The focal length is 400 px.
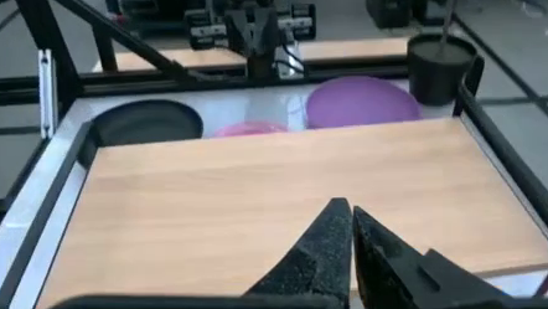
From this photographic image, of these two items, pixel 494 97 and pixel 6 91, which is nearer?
pixel 6 91

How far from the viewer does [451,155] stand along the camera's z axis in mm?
373

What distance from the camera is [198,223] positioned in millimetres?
333

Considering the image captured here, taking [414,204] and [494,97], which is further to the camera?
[494,97]

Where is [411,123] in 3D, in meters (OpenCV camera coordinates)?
(0.144, -0.033, 0.412)

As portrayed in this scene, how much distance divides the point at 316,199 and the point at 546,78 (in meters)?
2.43

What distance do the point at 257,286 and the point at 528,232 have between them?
31.9cm

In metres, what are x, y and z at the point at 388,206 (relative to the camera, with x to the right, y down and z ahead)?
(0.097, 0.044, 0.333)

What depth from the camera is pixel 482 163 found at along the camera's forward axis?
0.36m

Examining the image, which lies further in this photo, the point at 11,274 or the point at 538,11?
the point at 538,11

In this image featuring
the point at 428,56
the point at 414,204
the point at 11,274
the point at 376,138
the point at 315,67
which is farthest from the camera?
the point at 315,67

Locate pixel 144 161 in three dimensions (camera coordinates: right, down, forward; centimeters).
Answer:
(-12.2, 0.7, 39.2)

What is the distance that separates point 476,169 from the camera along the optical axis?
35.7cm

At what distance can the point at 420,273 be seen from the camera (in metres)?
0.06

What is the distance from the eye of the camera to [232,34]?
53.3cm

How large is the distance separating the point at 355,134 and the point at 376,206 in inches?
3.77

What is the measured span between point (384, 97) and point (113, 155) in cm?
45.5

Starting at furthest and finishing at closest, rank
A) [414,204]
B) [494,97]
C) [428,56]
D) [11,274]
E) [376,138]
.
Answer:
[494,97]
[428,56]
[376,138]
[414,204]
[11,274]

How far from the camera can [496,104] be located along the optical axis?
2.02 meters

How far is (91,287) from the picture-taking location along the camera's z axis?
0.30 meters

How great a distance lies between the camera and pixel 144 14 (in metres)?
2.62

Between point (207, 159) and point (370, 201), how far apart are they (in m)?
0.16

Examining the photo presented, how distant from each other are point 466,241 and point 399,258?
0.893 feet
